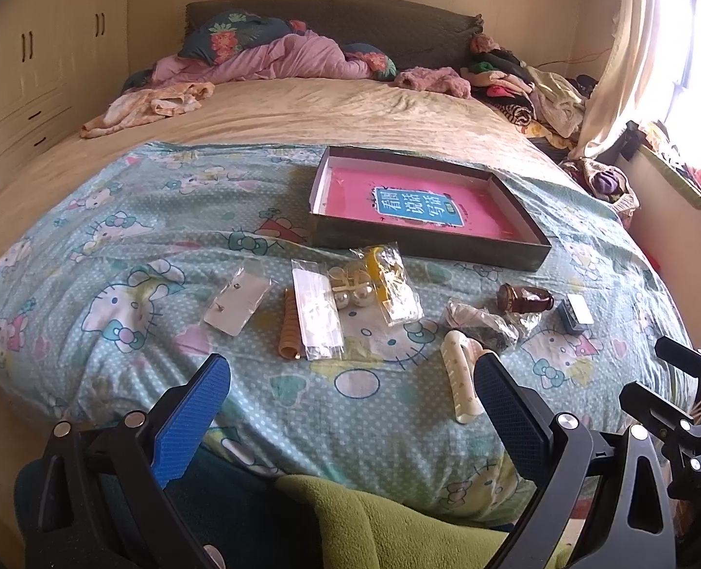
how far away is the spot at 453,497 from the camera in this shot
~20.2cm

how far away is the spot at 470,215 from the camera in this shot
~40.5cm

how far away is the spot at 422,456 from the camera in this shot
~20.1cm

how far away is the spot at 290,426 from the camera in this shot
~20.4cm

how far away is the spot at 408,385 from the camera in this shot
~23.0cm

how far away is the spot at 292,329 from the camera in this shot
~24.0cm

